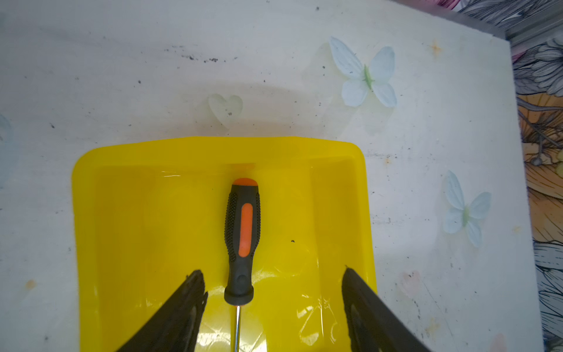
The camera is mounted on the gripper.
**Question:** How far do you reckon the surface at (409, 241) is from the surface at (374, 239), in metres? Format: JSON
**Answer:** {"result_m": 0.057}

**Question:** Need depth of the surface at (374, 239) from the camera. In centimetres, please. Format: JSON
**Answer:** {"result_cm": 23.9}

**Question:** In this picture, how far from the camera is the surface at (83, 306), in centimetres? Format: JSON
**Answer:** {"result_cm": 9.6}

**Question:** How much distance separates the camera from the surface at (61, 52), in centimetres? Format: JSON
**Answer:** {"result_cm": 16.2}

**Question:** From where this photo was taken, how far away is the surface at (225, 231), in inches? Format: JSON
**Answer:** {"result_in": 6.7}

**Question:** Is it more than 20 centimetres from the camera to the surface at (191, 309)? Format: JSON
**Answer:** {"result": false}

